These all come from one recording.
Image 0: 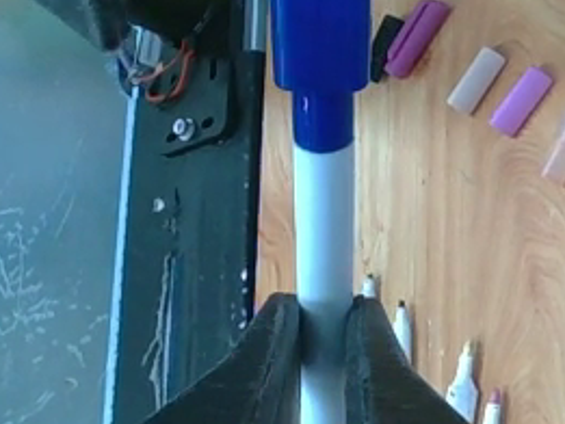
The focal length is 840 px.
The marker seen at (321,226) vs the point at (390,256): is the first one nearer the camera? Yes
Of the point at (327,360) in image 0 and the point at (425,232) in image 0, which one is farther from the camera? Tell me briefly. The point at (425,232) in image 0, I'd say.
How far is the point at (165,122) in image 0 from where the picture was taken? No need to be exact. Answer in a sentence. It's 22 inches away.
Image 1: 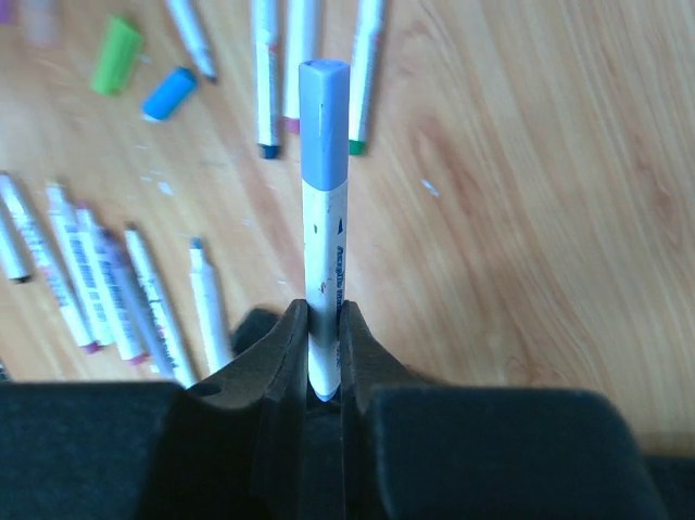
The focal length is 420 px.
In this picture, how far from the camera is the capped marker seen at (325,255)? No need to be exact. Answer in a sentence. It's 5 inches away.
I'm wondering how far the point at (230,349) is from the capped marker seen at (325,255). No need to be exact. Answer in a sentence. My estimate is 6 inches.
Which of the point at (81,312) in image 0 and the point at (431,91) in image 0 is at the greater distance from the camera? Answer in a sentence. The point at (81,312) in image 0 lies farther out.
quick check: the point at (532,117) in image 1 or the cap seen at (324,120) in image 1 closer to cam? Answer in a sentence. The nearer one is the cap seen at (324,120) in image 1.
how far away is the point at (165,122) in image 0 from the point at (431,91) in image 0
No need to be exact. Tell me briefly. ~8 inches
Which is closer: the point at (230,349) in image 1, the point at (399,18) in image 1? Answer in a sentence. The point at (399,18) in image 1 is in front.
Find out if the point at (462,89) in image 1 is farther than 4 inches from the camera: Yes
